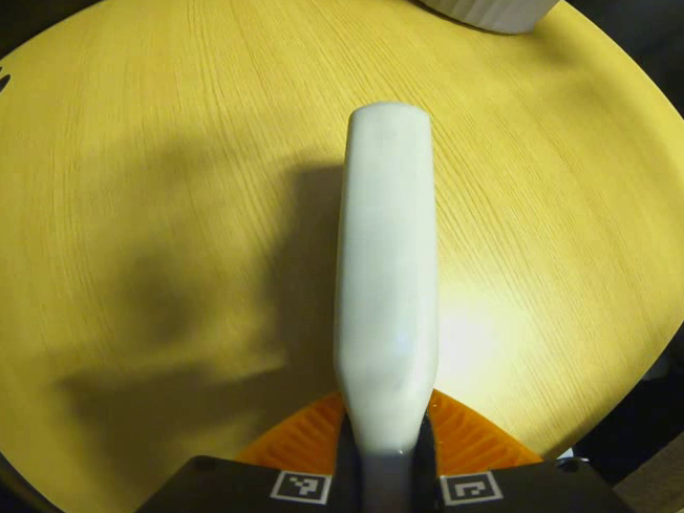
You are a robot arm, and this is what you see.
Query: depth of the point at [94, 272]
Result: 16.4 cm
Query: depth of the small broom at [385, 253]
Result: 10.0 cm
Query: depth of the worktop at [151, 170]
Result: 17.9 cm
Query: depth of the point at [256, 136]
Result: 18.8 cm
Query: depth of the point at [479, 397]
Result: 16.9 cm
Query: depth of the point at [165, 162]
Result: 18.0 cm
